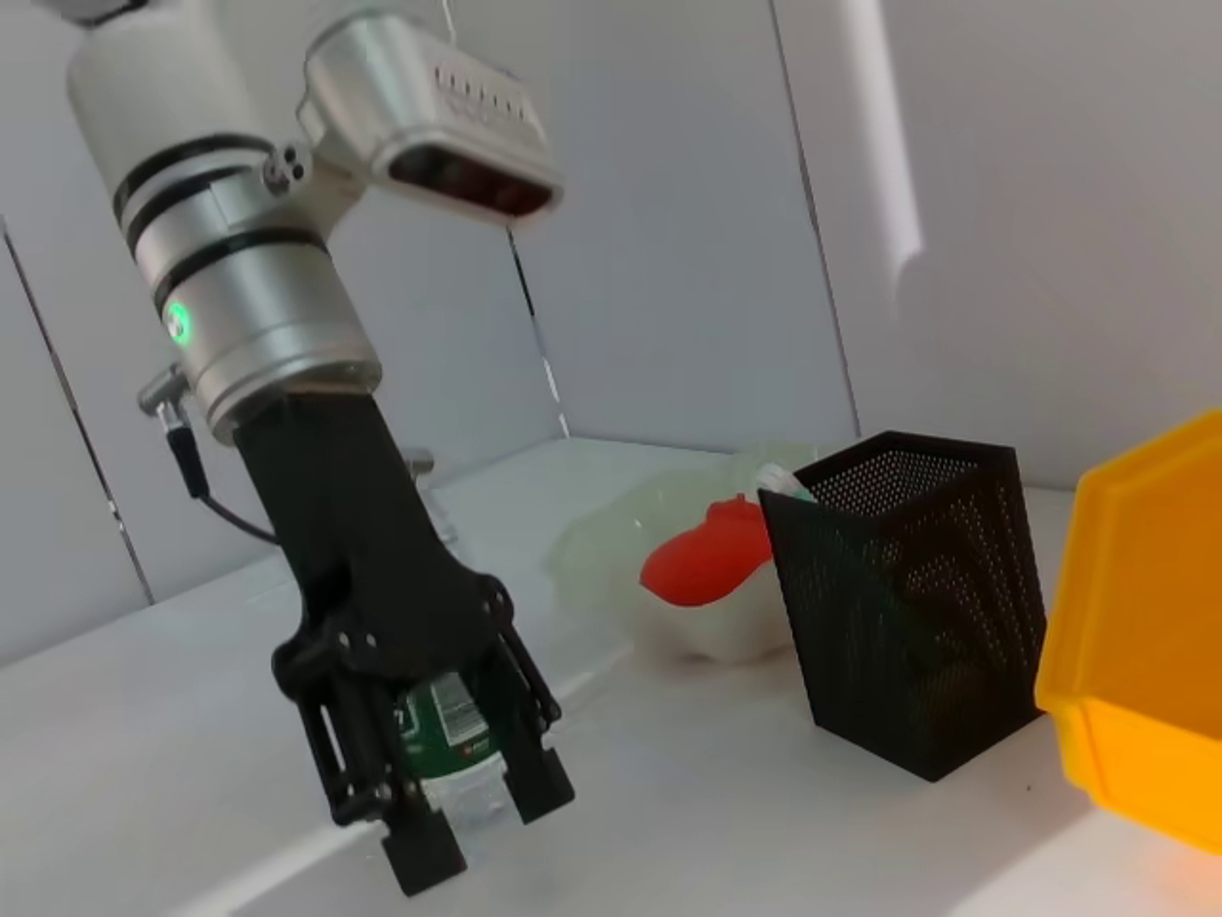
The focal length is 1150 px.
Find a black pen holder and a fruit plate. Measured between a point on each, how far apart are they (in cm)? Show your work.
Black pen holder: at (921, 598), depth ≈ 42.1 cm
Fruit plate: at (621, 543), depth ≈ 66.5 cm
Offset in the image plane ≈ 10.9 cm
Depth offset = 66.5 - 42.1 = 24.4 cm
Total distance = √(offset in the image plane² + depth offset²) = √(10.9² + 24.4²) = 26.7 cm
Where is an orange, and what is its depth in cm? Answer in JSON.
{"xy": [711, 554], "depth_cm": 56.5}
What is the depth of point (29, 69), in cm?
86.1
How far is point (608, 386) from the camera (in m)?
1.05
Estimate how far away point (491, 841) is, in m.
0.47
